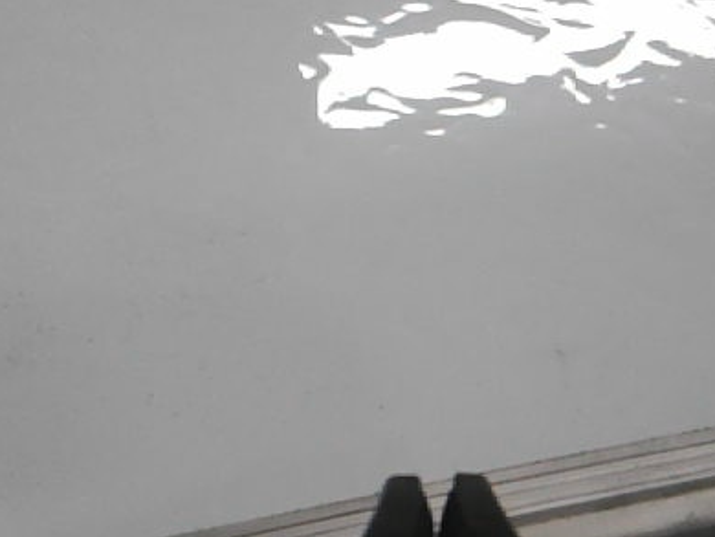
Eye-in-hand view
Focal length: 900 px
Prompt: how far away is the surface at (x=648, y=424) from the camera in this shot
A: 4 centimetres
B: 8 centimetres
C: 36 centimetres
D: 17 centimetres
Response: D: 17 centimetres

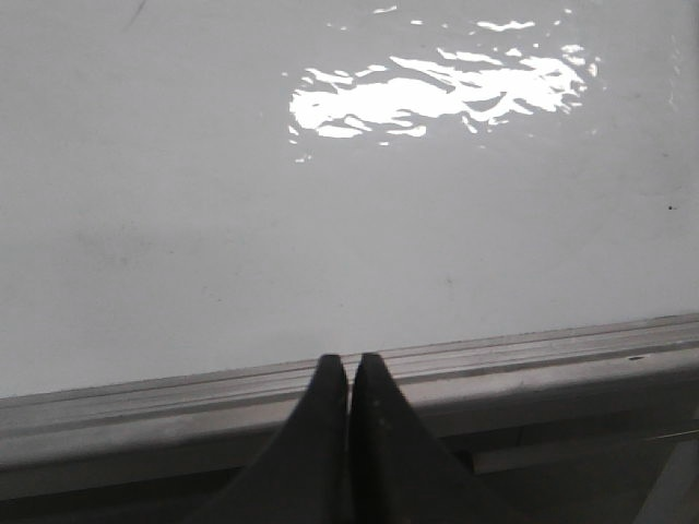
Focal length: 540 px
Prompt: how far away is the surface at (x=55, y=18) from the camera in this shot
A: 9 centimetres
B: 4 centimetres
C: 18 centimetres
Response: C: 18 centimetres

